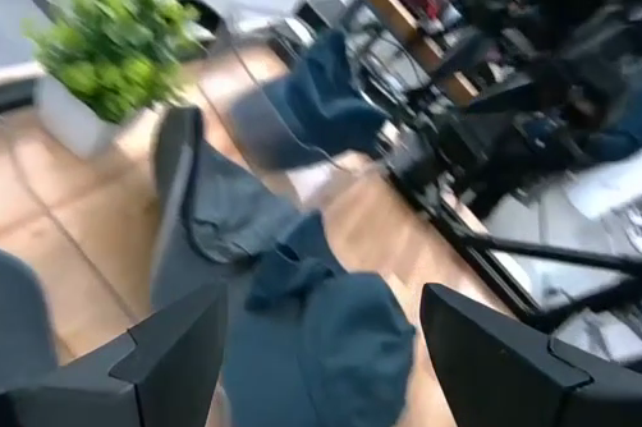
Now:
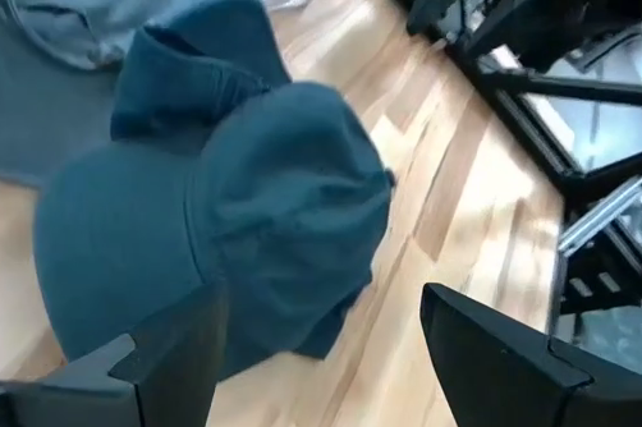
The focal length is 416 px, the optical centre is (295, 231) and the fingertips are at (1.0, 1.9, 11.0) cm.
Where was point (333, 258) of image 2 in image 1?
[387, 392]
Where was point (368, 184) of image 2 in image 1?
[404, 338]
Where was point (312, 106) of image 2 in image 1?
[369, 290]
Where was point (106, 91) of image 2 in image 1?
[233, 274]
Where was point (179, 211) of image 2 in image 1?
[296, 362]
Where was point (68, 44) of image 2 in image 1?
[209, 243]
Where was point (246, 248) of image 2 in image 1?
[341, 389]
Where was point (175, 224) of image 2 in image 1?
[295, 371]
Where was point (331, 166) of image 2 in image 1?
[382, 327]
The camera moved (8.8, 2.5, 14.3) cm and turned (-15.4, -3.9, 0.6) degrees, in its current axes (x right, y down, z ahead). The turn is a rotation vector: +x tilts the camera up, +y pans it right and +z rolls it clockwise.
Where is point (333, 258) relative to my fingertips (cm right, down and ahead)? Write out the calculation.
In image 1: (387, 392)
Lens distortion: small
Without the rotation = (387, 392) rotated by (15.4, 3.9, -0.6) degrees = (412, 273)
Parallax in x = 412 − 333 = 79 px
Pixels from centre = 412 − 295 = 117 px
Depth = (focal length × move right − pixels from centre × move ahead) / parallax = (416 × 8.8 − 117 × 14.3) / 79 = (3660.8 − 1673.1) / 79 = 1987.7 / 79 = 25.2 cm
Right of the camera = (x − centre x) × depth / focal length = (333 − 295) × 25.2 / 416 = 2.3 cm
Down from the camera = (y − centre y) × depth / focal length = (258 − 231) × 25.2 / 416 = 1.6 cm
From the fingertips = (right, down, depth) − fingertips = (2.3, 1.6, 25.2) − (1.0, 1.9, 11.0) = (1.3, -0.3, 14.2) cm
Is that point where the fingertips would close? no
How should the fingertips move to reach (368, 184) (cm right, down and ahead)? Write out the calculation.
In image 1: (404, 338)
Lens distortion: small
Without the rotation = (404, 338) rotated by (15.4, 3.9, -0.6) degrees = (432, 224)
Parallax in x = 432 − 368 = 64 px
Pixels from centre = 432 − 295 = 137 px
Depth = (focal length × move right − pixels from centre × move ahead) / parallax = (416 × 8.8 − 137 × 14.3) / 64 = (3660.8 − 1959.1) / 64 = 1701.7 / 64 = 26.6 cm
Right of the camera = (x − centre x) × depth / focal length = (368 − 295) × 26.6 / 416 = 4.7 cm
Down from the camera = (y − centre y) × depth / focal length = (184 − 231) × 26.6 / 416 = -3.0 cm
From the fingertips = (right, down, depth) − fingertips = (4.7, -3.0, 26.6) − (1.0, 1.9, 11.0) = (3.7, -4.9, 15.6) cm
Is that point where the fingertips would close? no
